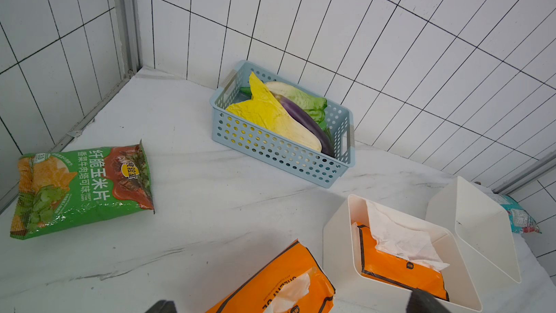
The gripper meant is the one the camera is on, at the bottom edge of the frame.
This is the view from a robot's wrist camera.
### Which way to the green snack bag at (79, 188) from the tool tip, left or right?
left

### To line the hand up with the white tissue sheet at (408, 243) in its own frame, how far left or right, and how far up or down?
right: 8.0 inches / down: 6.5 inches

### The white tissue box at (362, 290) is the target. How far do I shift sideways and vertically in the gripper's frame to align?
right: 4.6 inches / down: 7.5 inches

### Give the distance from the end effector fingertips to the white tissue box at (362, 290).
10.7 inches

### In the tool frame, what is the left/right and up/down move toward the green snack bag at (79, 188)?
left: 9.8 inches / down: 2.1 inches

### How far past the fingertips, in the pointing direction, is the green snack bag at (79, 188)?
7.4 inches

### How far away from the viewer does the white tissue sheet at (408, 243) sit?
14.4 inches

